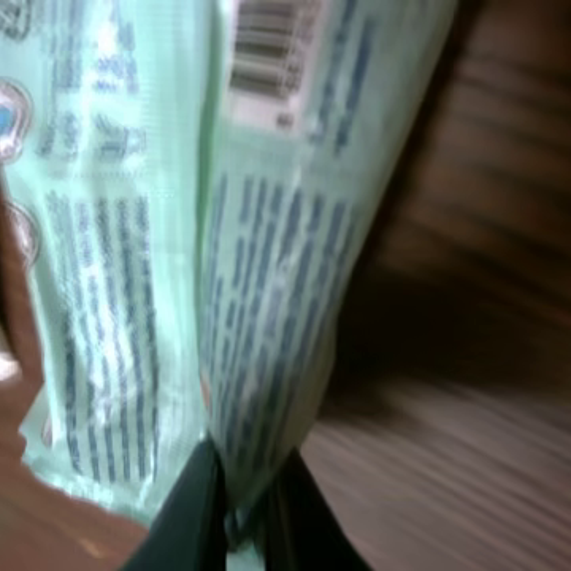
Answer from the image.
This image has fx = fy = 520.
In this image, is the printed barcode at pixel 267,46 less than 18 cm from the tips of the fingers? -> Yes
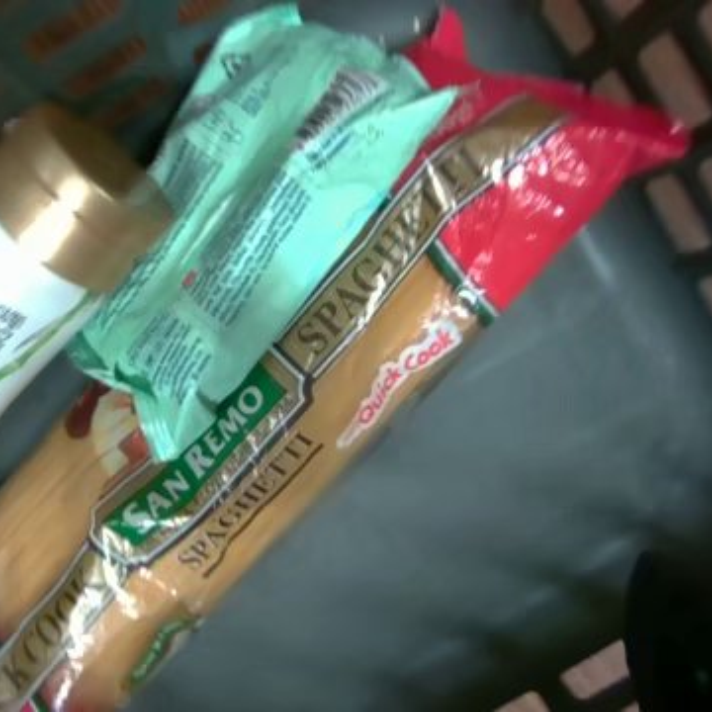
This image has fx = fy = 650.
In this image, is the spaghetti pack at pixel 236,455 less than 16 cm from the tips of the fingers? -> Yes
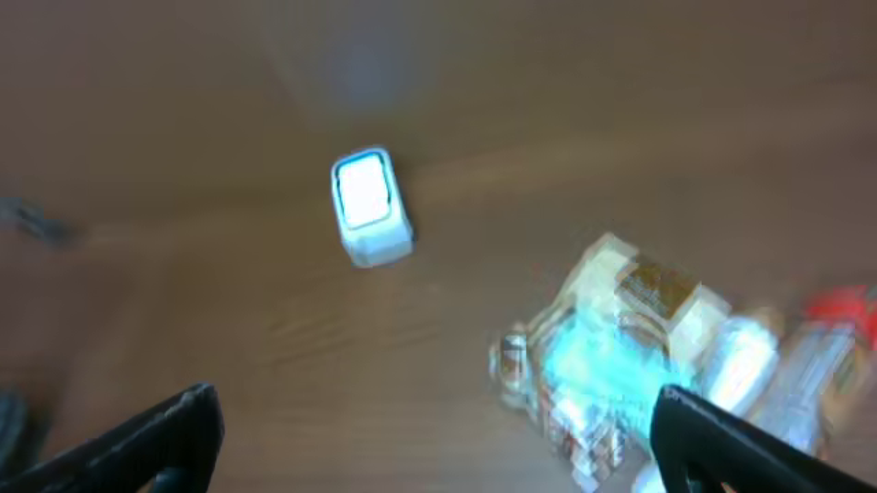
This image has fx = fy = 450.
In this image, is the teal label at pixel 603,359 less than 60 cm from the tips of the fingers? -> Yes
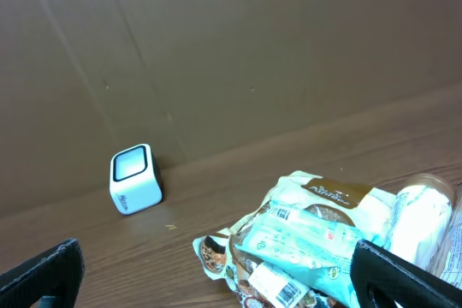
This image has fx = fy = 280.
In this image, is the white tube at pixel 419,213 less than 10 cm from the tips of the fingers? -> No
